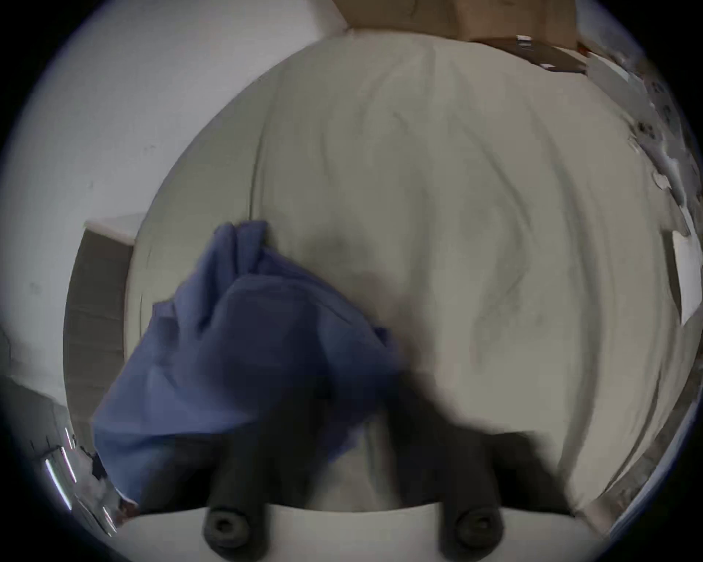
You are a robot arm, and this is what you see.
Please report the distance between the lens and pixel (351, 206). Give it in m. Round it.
~0.14m.
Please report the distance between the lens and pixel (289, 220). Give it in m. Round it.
~0.16m.
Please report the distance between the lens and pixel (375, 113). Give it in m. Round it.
~0.15m.
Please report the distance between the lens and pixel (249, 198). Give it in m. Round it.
~0.19m.
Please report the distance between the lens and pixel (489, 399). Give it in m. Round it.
~0.08m.
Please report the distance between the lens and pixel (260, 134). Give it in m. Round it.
~0.22m.
